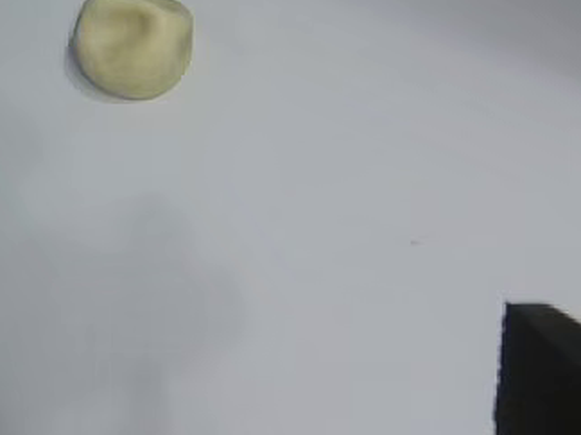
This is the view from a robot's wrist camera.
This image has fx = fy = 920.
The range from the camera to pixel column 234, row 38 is 18.5 in.
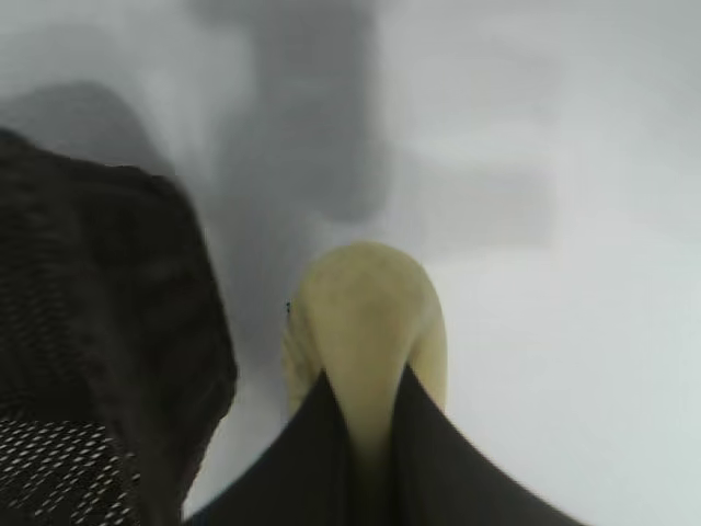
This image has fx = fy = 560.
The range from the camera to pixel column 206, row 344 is 10.1 in.
